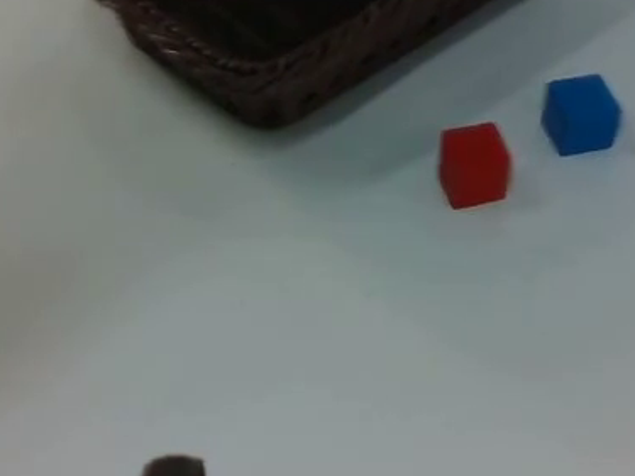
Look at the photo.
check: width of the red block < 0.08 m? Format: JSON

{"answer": true}

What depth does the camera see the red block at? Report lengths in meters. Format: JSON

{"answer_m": 0.514}

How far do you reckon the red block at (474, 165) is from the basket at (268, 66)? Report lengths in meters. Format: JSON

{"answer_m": 0.114}

